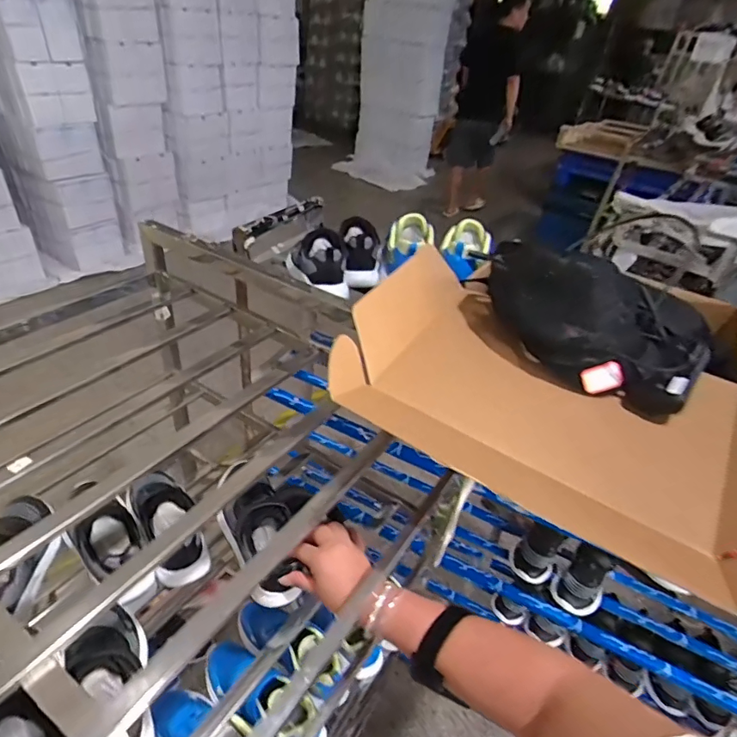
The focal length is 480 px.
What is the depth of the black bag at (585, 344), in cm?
55.3
